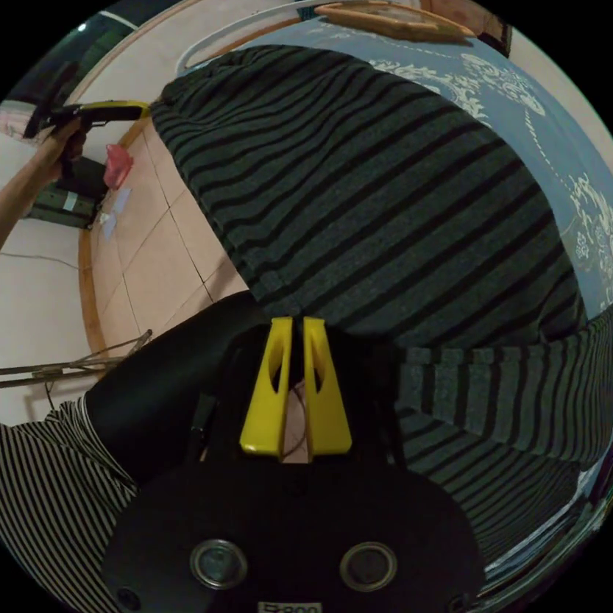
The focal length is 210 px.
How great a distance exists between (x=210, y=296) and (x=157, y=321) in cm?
47.9

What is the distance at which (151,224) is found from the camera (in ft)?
3.663

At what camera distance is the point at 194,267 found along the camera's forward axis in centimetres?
97.2

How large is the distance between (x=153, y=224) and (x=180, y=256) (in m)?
0.447

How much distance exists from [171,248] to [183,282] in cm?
25.7

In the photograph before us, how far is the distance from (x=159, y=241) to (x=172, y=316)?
513 millimetres

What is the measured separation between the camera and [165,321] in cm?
102.8

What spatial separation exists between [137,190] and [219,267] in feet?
4.351

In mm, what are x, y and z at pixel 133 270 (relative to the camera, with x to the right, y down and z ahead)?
(-1234, -291, 1160)

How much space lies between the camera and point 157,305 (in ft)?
3.470

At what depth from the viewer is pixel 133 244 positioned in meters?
1.178

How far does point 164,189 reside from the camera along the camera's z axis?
3.618ft

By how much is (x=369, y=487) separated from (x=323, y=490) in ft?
0.041

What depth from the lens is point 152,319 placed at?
107.1cm

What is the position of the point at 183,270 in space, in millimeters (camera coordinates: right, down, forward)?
(-662, -208, 996)

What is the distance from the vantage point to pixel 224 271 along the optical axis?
0.915 m

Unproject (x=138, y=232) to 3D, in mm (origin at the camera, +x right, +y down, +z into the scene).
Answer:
(-1218, -581, 1165)

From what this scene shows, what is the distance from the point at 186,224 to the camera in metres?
1.013
